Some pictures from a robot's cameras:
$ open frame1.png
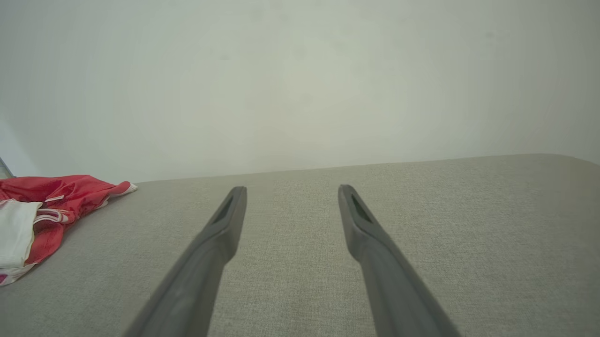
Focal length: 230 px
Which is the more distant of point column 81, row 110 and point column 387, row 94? Point column 81, row 110
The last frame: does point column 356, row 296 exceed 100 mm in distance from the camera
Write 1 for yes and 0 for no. 1
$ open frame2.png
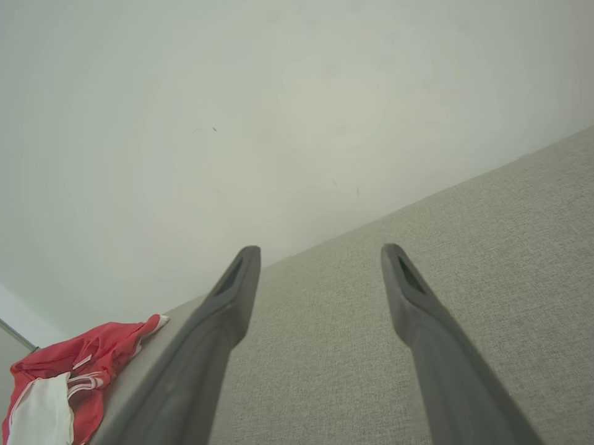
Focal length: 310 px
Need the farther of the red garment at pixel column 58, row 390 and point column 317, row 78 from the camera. Point column 317, row 78
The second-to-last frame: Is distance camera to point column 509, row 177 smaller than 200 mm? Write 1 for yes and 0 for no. 0
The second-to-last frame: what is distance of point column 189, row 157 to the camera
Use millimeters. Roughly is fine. Approximately 699 mm
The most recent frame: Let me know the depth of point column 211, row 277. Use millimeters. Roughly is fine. Approximately 794 mm
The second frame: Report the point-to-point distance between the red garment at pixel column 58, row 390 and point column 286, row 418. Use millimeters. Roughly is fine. Approximately 385 mm
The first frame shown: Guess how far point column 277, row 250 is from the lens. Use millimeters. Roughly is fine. Approximately 259 mm
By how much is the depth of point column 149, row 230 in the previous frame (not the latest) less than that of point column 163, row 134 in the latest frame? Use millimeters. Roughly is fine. 321 mm
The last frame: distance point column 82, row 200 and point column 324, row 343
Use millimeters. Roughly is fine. Approximately 765 mm
